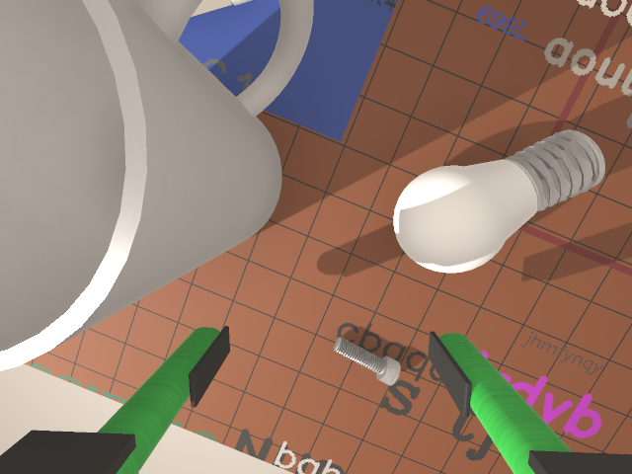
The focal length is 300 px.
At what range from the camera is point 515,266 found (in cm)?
14.8

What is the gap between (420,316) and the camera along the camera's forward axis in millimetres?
155

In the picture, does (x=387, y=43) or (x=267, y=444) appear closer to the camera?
(x=387, y=43)

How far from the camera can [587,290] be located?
0.148 m

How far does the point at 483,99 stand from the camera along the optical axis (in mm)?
138

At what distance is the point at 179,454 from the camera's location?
0.992 meters

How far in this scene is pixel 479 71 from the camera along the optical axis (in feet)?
0.447

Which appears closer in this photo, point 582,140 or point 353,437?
point 582,140

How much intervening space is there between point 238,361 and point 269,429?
0.142ft

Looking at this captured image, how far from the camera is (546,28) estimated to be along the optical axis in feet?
0.434

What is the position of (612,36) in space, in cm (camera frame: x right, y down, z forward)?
(13.0, -8.8, 13.1)

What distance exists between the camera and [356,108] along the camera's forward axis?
0.464ft

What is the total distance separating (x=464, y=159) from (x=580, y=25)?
0.238 feet

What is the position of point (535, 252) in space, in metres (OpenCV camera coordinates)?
(0.107, 0.007, 0.147)

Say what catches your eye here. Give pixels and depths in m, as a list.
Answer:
- bolt (373, 362): 0.151 m
- bulb (491, 200): 0.105 m
- mug (81, 159): 0.116 m

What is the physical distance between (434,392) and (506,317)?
0.054 m

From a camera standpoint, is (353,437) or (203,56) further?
(353,437)

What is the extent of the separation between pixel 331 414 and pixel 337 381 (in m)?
0.020
